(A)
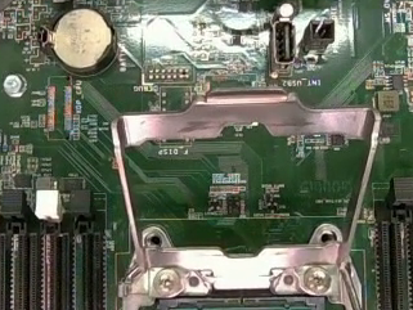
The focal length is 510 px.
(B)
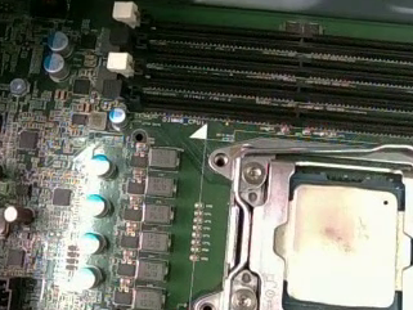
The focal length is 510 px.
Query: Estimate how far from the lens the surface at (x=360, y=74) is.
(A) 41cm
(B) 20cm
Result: B
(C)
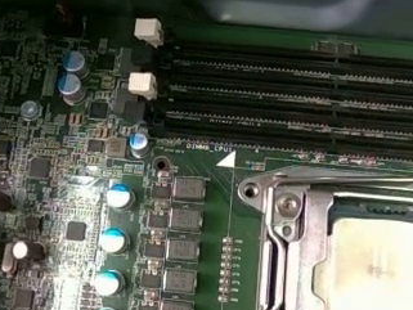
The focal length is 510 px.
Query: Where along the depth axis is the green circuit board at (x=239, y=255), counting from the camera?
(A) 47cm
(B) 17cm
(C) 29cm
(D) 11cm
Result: B
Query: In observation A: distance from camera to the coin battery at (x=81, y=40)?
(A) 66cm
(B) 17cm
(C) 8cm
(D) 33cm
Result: B
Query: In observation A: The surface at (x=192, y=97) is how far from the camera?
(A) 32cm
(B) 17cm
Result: B
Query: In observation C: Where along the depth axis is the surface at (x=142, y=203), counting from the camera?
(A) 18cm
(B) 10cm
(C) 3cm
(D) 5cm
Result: A
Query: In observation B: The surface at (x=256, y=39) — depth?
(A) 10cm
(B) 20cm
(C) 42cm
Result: B
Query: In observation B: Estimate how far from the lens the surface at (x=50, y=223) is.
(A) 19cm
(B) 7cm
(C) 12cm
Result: A
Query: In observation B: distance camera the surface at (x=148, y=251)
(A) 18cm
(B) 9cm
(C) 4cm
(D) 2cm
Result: A
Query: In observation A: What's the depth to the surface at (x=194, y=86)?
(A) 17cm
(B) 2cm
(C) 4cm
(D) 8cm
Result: A
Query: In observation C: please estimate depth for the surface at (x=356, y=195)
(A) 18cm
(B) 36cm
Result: A
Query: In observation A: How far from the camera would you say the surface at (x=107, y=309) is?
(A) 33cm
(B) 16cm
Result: B
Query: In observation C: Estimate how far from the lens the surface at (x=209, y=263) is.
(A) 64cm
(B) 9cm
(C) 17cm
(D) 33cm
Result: C
